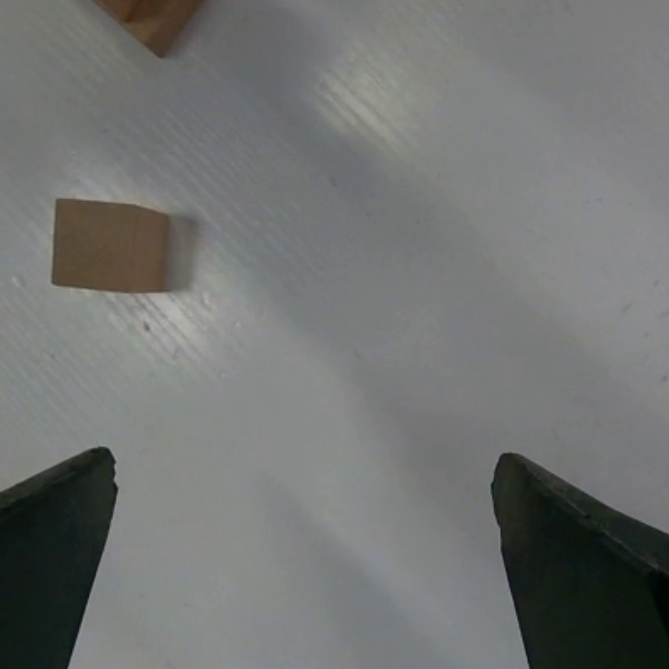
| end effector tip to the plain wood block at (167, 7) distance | 17.4 centimetres. |
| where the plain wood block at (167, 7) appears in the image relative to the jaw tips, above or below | Above. |
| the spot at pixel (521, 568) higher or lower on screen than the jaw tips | Lower. |
